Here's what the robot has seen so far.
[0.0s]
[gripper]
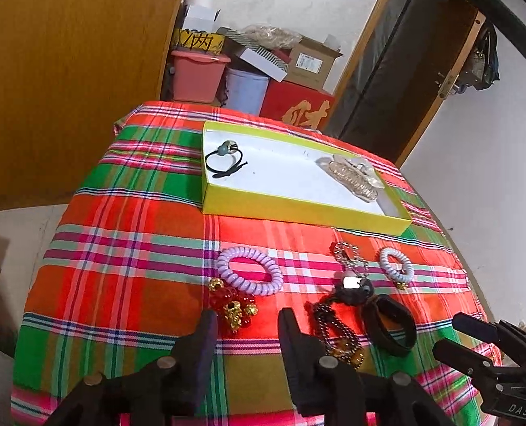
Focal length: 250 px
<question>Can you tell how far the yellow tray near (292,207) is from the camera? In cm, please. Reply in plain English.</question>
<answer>It's roughly 24 cm from the lens.</answer>
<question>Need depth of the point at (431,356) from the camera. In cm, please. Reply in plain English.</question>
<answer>Its depth is about 19 cm.</answer>
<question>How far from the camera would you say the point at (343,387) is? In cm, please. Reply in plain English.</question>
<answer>It's about 6 cm away.</answer>
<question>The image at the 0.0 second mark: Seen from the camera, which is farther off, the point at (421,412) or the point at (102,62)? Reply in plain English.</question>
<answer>The point at (102,62) is farther.</answer>
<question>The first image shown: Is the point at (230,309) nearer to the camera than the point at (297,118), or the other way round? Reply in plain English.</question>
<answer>It looks like the point at (230,309) is nearer.</answer>
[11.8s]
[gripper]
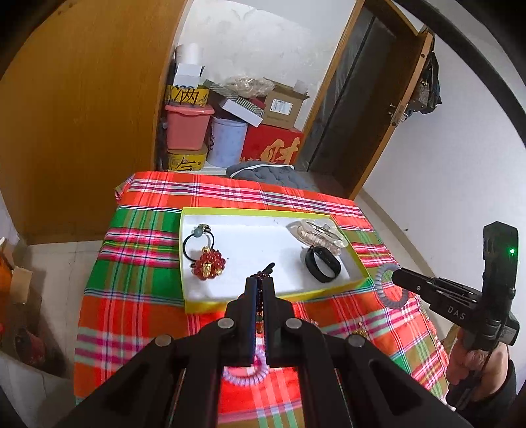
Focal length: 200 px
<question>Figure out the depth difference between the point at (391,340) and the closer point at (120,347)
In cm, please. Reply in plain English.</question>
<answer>Around 10 cm, I think.</answer>
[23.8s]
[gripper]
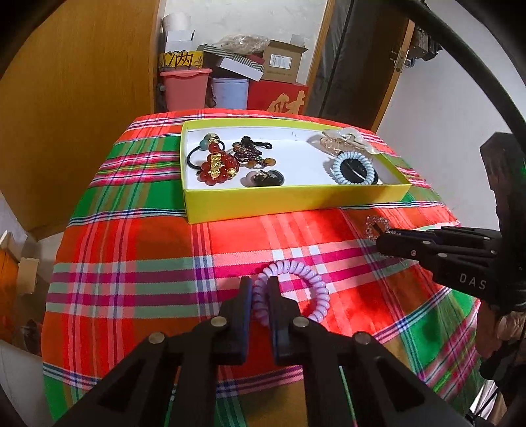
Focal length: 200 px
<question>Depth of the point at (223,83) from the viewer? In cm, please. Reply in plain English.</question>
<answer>Roughly 75 cm from the viewpoint.</answer>
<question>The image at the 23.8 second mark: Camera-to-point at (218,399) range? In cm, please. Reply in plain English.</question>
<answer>The camera is 8 cm from the point at (218,399).</answer>
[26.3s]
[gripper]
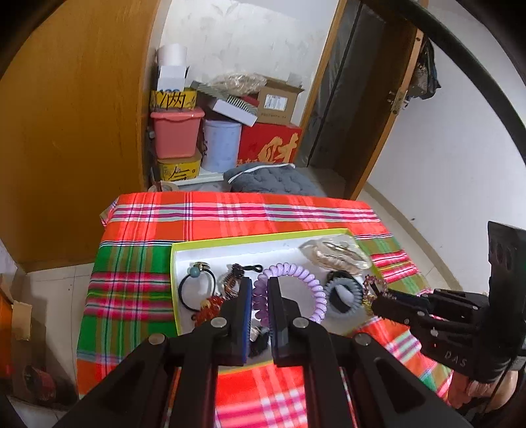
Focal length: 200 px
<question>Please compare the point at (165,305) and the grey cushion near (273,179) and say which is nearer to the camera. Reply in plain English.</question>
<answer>That would be the point at (165,305).</answer>
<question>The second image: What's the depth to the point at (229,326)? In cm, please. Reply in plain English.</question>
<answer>Approximately 7 cm.</answer>
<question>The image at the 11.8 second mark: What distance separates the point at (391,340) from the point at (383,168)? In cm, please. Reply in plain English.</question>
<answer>Around 199 cm.</answer>
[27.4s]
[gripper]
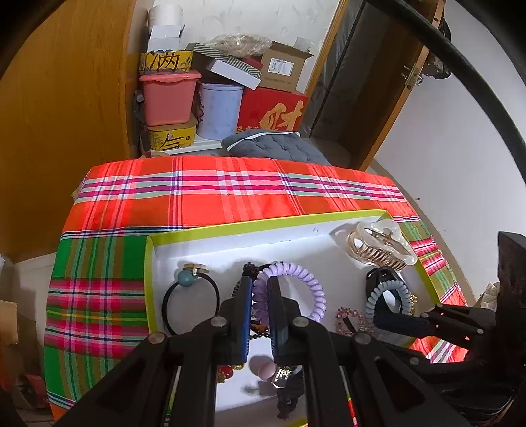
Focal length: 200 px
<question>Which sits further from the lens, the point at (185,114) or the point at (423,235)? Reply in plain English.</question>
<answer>My answer is the point at (185,114).</answer>
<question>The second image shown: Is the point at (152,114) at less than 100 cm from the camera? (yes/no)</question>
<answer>Yes</answer>
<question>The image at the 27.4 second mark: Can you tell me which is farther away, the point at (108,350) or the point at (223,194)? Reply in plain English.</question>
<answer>The point at (223,194), I'd say.</answer>
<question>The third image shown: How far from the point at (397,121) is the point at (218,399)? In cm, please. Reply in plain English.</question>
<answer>Just about 222 cm.</answer>
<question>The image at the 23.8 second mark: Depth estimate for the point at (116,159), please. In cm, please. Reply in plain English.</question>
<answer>About 20 cm.</answer>
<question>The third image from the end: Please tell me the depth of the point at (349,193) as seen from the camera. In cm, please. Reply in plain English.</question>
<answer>About 18 cm from the camera.</answer>
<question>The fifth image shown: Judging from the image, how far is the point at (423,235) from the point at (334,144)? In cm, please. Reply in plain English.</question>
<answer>184 cm or so.</answer>
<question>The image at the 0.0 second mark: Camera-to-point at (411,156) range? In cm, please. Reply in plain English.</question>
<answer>Estimated at 189 cm.</answer>
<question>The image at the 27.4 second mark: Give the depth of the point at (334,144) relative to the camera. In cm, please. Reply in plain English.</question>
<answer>I'd say 185 cm.</answer>
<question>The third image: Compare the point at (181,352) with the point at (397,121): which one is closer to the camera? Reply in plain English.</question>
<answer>The closer one is the point at (181,352).</answer>
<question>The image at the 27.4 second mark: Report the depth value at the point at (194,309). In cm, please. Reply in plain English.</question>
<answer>Somewhere near 14 cm.</answer>
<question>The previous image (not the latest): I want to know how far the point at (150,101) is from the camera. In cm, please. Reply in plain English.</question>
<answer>I'd say 61 cm.</answer>
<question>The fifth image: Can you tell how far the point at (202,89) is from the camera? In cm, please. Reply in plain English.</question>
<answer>About 64 cm.</answer>
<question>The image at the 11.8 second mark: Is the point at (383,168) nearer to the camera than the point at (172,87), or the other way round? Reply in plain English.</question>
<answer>The point at (172,87) is the nearer one.</answer>
